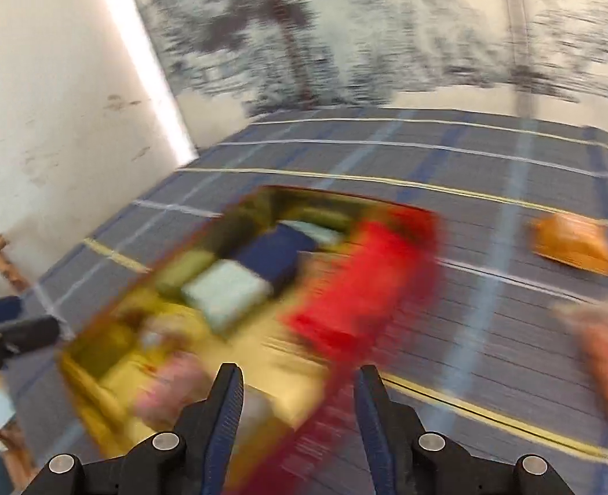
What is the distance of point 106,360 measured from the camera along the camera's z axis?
231mm

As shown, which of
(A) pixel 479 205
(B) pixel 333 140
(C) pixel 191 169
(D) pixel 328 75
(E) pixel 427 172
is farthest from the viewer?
(D) pixel 328 75

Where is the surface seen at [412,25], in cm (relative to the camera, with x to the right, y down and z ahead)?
(21.5, -44.5, 58.5)

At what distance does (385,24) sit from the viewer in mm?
611

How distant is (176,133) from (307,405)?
117.6 centimetres

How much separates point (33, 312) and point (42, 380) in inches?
6.17

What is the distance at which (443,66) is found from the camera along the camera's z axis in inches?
24.05

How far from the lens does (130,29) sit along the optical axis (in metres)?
0.896

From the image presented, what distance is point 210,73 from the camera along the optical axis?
89.5 centimetres

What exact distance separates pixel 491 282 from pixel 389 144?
293 mm

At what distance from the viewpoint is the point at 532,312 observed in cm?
19.7

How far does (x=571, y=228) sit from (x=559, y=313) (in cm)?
6.3

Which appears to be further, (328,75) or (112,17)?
(112,17)

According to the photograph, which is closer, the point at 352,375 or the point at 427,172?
the point at 352,375

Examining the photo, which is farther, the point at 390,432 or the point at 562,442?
the point at 562,442

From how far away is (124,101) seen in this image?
0.984 meters

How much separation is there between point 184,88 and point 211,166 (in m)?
0.566

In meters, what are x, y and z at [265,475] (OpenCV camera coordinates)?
(-0.015, 0.090, 0.120)

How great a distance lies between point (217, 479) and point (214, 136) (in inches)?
43.00

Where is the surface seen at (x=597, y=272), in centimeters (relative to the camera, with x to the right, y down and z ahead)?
(21.0, 1.2, 19.1)

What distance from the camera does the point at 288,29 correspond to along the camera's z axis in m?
0.711

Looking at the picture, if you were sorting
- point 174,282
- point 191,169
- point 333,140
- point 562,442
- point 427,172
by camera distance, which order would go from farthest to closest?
point 191,169
point 333,140
point 427,172
point 174,282
point 562,442

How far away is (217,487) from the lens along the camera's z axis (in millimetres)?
68
